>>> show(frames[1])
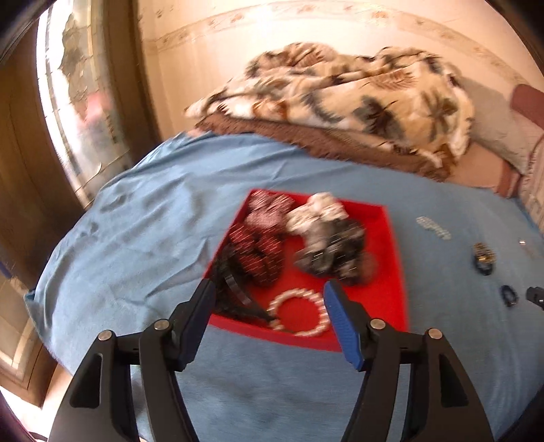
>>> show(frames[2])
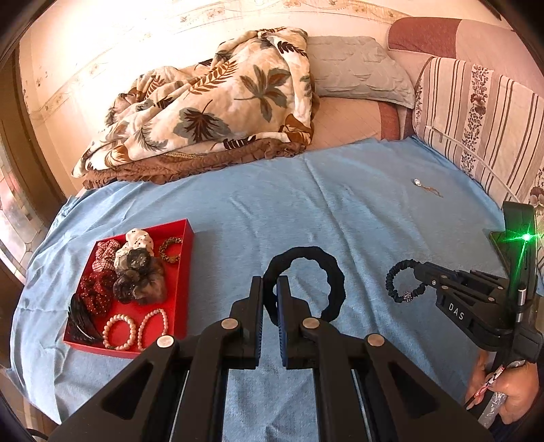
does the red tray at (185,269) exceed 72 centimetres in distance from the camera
no
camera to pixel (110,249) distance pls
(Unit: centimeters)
31.0
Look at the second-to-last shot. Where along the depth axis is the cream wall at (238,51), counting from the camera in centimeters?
66.6
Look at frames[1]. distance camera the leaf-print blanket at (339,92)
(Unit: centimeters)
44.8
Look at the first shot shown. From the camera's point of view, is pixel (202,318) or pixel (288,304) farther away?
pixel (288,304)
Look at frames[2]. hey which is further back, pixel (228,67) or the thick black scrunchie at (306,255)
pixel (228,67)
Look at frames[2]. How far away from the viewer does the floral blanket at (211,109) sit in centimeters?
43.9
